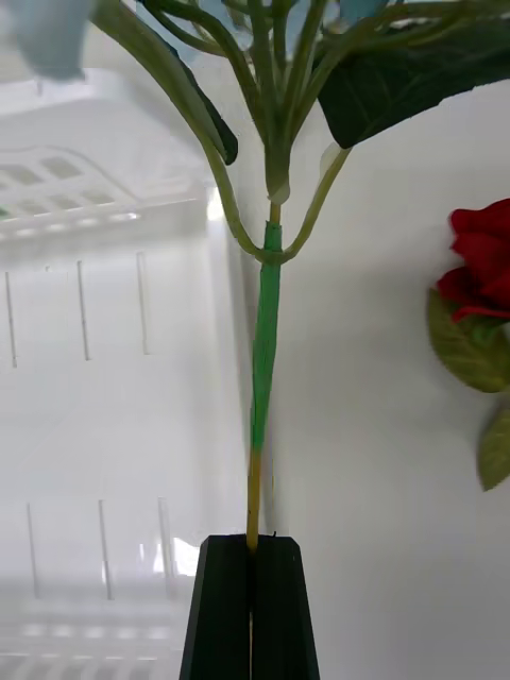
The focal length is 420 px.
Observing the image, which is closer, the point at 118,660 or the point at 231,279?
the point at 231,279

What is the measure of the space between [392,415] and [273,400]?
3.20 inches

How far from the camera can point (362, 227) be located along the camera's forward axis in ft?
0.93

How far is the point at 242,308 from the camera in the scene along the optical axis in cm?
27.9

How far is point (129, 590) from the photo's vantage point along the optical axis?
300 mm

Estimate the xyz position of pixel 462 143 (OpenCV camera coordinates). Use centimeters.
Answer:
(13.8, -12.9, 27.1)

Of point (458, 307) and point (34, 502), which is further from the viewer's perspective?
point (34, 502)

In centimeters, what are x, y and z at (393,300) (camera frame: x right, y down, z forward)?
(9.5, -2.7, 27.9)

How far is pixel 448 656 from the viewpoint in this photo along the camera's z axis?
27.6cm

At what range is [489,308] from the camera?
223 mm

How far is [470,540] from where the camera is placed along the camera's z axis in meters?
0.27

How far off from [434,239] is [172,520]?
0.866 ft

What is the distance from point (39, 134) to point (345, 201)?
0.614 feet

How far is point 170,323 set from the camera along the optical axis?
295 mm

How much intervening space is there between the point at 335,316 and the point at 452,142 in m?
0.14

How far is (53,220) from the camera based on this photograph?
29.2cm

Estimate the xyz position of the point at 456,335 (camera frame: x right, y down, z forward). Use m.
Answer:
(0.128, -0.003, 0.261)

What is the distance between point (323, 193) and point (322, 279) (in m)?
0.06

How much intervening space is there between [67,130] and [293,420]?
21.9cm

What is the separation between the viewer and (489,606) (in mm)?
271

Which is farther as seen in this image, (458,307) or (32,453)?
(32,453)
